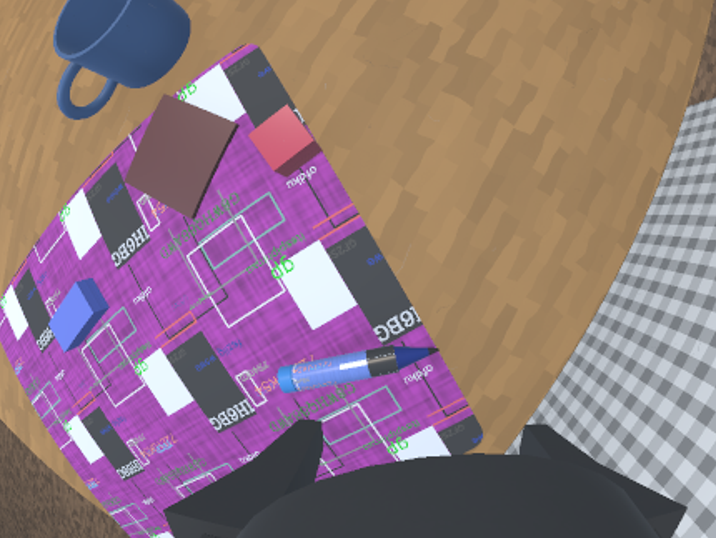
- Could you estimate how much farther pixel column 643, row 388 is from the camera than the tile @ column 180, row 154 (centimeters)?
= 9.5
- Could you estimate how much farther pixel column 155, row 182 is from the camera than the block @ column 285, row 142 (centimeters)?
= 3.4
- Given 40 centimetres, is pixel column 608, row 204 nearer the camera than that? Write 1 for yes and 0 for no.
= 1
- Tell me the distance from the viewpoint to pixel column 265, row 375. (in centimeters)
= 25.1
- 10 centimetres — is the mug @ column 130, row 39 closer than that to the camera? Write 1 for yes and 0 for no.
= 0
- Say the depth of pixel column 253, row 119. (in centimeters)
= 23.3
- From the camera, how far is pixel column 523, row 305 (centimeters)?
= 23.2
